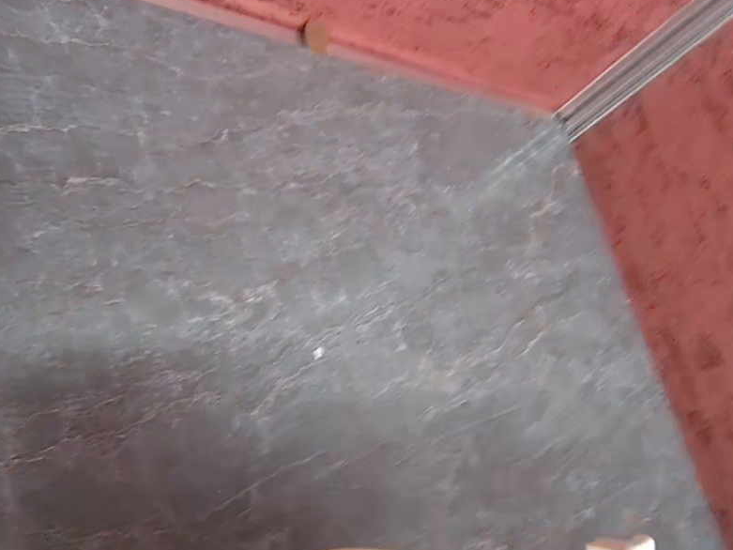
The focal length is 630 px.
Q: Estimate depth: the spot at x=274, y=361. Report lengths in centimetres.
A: 43.7 cm.
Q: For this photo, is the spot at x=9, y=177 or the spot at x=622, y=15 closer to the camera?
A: The spot at x=9, y=177.
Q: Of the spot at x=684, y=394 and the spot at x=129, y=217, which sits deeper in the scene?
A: The spot at x=684, y=394.
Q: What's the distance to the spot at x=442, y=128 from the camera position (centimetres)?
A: 67.3 cm.
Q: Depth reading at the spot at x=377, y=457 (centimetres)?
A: 45.7 cm.
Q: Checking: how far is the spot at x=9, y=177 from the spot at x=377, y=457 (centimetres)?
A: 29.6 cm.
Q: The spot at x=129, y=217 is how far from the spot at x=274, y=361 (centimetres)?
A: 13.2 cm.
